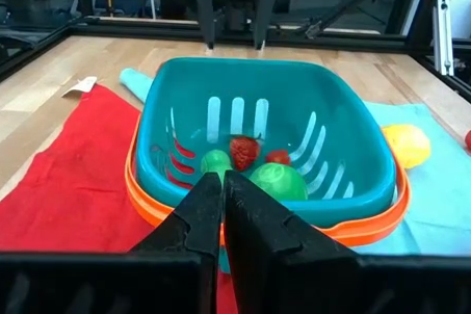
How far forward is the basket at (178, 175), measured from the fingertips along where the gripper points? Around 18.9cm to go.
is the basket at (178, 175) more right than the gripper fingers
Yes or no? No
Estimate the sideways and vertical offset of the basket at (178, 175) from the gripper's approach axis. Move 2.3cm left and 9.3cm down.
